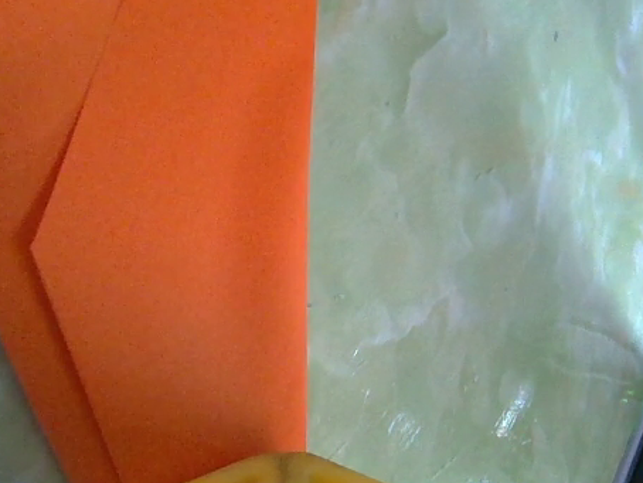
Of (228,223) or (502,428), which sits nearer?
(228,223)

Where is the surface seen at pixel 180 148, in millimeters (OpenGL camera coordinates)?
(-20, 13, -78)

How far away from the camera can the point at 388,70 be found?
0.389 ft

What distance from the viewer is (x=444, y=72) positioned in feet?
0.442

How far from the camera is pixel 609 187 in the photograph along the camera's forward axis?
0.233m

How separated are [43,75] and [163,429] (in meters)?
0.050

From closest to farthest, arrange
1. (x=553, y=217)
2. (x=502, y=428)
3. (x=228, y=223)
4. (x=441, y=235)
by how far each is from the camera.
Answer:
1. (x=228, y=223)
2. (x=441, y=235)
3. (x=502, y=428)
4. (x=553, y=217)

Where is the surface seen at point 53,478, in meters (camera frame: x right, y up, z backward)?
(-0.034, -0.030, -0.067)

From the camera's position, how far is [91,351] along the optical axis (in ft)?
0.225

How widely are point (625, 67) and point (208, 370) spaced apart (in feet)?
0.753

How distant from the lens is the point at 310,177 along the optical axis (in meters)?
0.102

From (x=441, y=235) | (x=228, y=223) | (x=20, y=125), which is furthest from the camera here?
(x=441, y=235)

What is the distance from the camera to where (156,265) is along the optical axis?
0.075 meters

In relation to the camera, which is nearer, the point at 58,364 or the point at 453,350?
the point at 58,364

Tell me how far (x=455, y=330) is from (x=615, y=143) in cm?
14.0

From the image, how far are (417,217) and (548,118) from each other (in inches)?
3.21

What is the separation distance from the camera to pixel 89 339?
0.068 m

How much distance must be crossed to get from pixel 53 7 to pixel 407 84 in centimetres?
7.7

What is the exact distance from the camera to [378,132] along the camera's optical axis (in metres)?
0.116

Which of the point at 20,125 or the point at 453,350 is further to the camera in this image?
the point at 453,350

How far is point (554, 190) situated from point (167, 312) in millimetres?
151

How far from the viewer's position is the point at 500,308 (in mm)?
162

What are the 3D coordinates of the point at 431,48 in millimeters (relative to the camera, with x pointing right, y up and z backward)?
(24, 43, -130)
